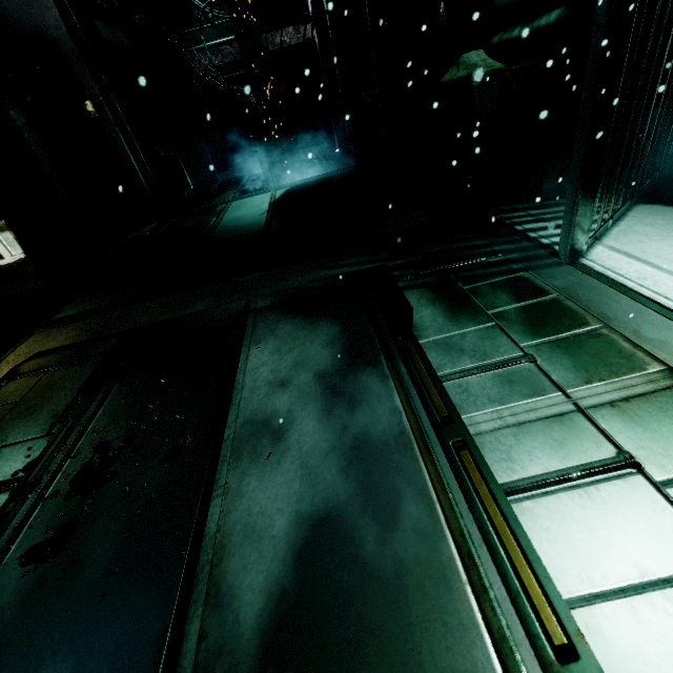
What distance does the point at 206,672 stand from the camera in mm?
711

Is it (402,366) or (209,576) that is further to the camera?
(402,366)

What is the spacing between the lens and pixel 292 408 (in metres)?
1.29

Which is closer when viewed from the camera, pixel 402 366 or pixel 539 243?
pixel 402 366

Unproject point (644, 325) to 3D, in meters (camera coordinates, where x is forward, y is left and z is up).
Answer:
(1.25, -1.14, 0.04)

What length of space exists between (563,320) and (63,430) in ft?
7.19

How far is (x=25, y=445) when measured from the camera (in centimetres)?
148

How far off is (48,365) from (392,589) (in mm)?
2335

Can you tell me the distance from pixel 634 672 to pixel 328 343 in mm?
1270

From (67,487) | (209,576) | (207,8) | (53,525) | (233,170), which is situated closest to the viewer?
(209,576)

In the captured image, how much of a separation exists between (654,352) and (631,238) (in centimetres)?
97

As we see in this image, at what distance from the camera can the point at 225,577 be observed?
854 mm

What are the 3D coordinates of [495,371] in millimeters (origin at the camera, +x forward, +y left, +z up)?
(1227, -581, -128)

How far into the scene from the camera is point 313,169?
23.1 ft

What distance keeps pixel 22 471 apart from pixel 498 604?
1.73 metres

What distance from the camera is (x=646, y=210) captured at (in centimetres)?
198

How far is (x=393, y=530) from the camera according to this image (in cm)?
86

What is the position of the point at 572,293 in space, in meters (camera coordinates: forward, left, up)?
(1.50, -1.05, 0.19)

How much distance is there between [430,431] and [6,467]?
5.61 feet

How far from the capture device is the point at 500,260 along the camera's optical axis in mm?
1886

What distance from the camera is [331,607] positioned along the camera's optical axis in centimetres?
76

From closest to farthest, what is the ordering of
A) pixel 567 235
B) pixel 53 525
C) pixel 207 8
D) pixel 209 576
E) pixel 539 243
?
pixel 209 576
pixel 53 525
pixel 567 235
pixel 539 243
pixel 207 8

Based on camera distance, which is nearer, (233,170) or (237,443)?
(237,443)
